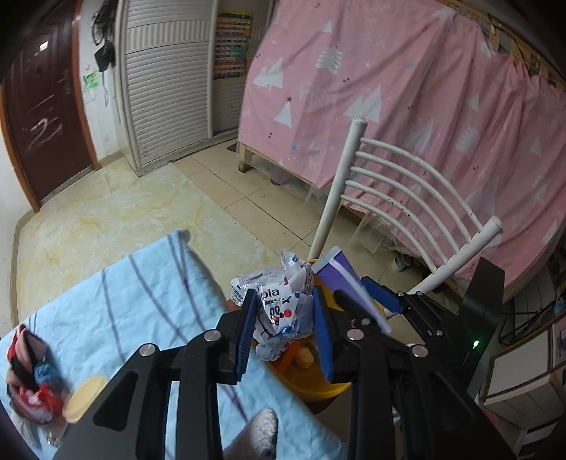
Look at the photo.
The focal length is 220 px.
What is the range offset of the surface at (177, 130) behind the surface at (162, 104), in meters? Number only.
0.26
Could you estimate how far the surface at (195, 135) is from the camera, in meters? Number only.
1.65
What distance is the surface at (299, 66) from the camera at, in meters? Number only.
0.91
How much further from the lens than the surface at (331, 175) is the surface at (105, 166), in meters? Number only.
0.38
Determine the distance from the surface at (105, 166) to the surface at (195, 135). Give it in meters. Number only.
1.00
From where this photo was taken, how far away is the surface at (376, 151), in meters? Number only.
0.95
